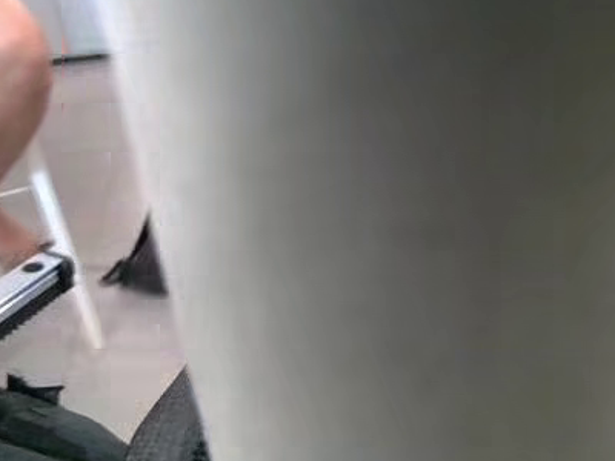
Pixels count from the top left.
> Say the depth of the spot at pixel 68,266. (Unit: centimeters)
19.4
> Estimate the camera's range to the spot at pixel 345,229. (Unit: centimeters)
4.7
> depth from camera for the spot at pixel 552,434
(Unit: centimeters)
5.2
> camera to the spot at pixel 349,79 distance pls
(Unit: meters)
0.042
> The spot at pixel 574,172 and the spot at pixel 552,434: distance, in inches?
0.9
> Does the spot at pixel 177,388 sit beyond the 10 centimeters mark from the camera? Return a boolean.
False
